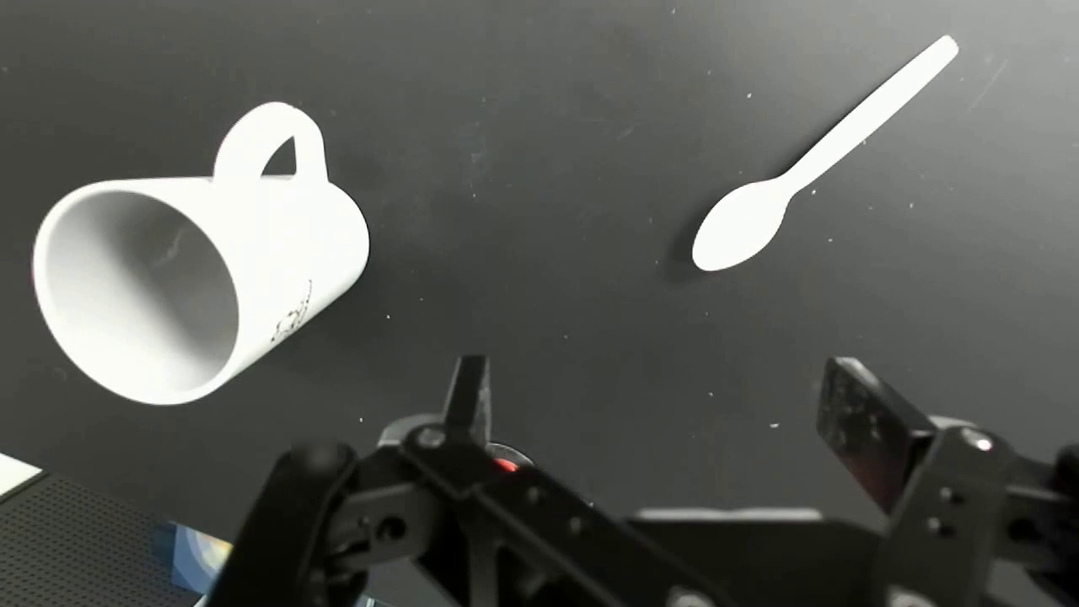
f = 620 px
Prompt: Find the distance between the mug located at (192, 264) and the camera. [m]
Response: 0.298 m

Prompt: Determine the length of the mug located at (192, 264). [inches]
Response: 5.4 in

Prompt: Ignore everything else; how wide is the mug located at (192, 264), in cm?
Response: 7.2 cm

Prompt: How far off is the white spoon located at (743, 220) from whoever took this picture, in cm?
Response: 30.8 cm

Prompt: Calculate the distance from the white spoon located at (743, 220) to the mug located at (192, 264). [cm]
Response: 27.0 cm

